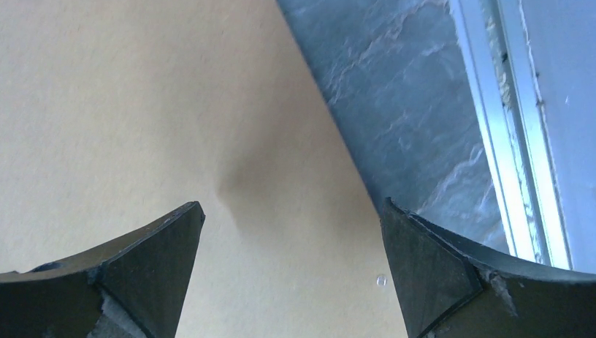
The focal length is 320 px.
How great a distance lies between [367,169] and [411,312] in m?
0.070

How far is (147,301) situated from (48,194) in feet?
0.474

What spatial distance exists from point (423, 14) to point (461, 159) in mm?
68

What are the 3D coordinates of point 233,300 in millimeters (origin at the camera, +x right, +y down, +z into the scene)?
(-38, 77, 183)

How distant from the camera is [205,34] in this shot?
156 millimetres

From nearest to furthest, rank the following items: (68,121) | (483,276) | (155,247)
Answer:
(483,276) → (155,247) → (68,121)

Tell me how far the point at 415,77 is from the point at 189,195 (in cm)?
13.1

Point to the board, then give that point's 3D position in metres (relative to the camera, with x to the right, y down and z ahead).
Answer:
[131, 105], at (-0.089, -0.034, 0.168)

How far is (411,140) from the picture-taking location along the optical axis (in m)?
0.153

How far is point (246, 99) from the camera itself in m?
0.160

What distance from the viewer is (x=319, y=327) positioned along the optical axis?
0.179 m

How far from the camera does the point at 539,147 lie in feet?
0.468

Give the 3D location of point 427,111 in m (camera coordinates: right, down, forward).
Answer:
(0.061, -0.027, 0.149)

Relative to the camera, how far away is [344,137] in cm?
15.7

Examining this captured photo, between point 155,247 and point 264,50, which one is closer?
point 155,247

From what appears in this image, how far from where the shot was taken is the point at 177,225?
116 millimetres

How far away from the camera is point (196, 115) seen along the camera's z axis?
0.164 metres

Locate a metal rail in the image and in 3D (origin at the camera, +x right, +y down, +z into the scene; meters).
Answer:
(497,105), at (0.091, -0.029, 0.144)
